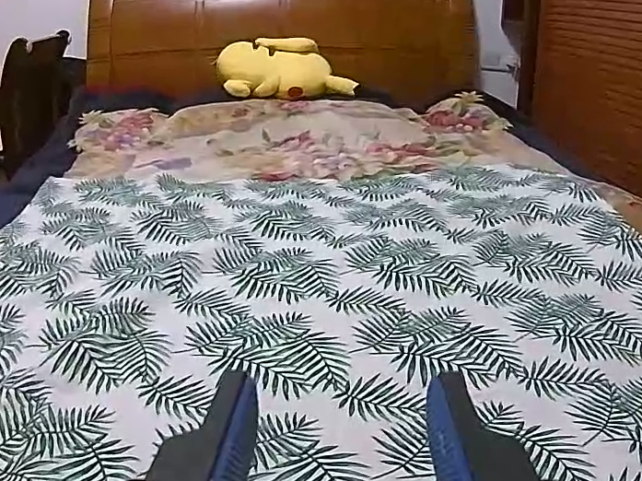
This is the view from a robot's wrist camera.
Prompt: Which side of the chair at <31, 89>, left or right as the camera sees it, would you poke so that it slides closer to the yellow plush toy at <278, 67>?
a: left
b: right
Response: a

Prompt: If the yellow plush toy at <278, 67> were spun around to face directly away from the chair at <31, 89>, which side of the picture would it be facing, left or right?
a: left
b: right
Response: b

